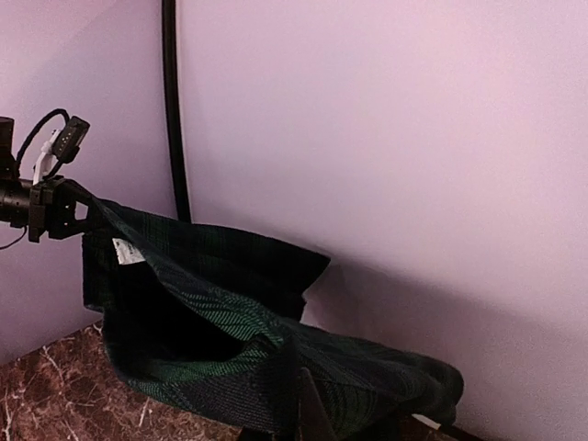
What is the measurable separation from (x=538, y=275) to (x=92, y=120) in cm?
92.9

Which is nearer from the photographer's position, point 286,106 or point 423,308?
point 423,308

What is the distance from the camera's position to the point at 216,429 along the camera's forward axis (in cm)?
48.7

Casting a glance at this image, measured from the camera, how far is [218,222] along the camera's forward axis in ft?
2.698

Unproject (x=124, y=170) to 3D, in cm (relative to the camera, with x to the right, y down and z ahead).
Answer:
(-42.5, -13.4, 75.0)

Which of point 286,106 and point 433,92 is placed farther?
point 286,106

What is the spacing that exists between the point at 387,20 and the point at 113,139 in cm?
67.6

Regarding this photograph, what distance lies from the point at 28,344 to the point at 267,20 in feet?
3.208

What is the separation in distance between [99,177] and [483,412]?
996 millimetres

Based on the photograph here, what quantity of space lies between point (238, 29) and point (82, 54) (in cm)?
38.4

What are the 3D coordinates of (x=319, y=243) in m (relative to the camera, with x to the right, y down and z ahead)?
(0.063, 0.041, 0.591)

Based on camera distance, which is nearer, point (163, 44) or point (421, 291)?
point (421, 291)

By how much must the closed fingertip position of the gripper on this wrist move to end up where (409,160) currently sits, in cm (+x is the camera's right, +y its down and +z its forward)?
(17.6, -13.9, 32.7)

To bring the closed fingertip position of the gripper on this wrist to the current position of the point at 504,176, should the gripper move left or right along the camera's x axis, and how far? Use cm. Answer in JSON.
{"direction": "right", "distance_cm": 27.9}

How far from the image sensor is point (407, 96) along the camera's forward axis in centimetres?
39.0

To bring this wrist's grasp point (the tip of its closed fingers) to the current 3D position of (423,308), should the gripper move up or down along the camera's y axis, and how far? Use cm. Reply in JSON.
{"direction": "down", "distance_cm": 9.2}

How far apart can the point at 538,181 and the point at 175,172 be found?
84.6cm

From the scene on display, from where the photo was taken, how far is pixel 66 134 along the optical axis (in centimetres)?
29.5

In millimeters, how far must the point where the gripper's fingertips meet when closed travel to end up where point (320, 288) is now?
541

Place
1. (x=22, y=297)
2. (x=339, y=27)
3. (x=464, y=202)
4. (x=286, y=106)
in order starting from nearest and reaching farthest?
(x=464, y=202) < (x=339, y=27) < (x=286, y=106) < (x=22, y=297)

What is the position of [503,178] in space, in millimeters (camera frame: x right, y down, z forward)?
(278, -54, 333)

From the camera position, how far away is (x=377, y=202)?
0.479 metres

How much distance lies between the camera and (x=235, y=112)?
64.1 centimetres

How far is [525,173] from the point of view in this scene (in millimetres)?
310

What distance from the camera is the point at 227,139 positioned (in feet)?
2.250

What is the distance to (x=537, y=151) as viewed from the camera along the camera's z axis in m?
0.291

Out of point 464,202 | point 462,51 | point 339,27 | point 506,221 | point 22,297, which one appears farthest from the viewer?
point 22,297
